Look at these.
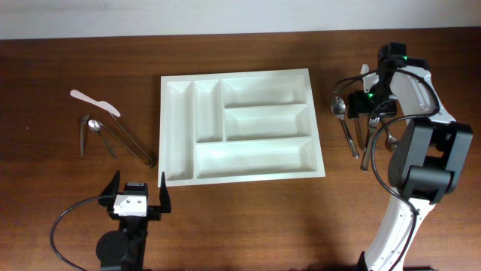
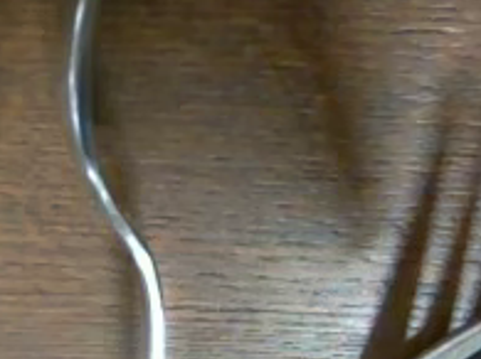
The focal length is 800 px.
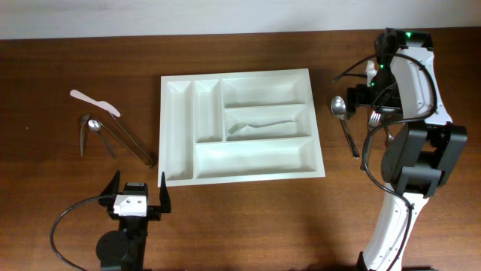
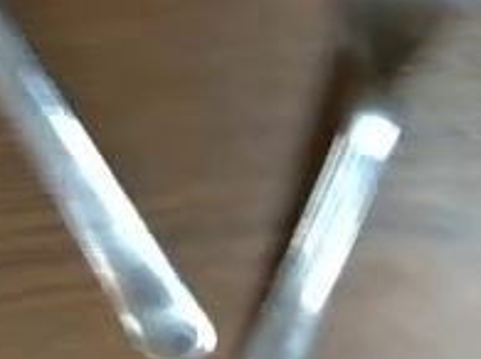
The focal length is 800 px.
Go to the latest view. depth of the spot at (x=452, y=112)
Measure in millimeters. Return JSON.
{"estimate_mm": 177}
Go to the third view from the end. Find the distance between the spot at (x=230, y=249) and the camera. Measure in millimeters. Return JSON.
{"estimate_mm": 118}
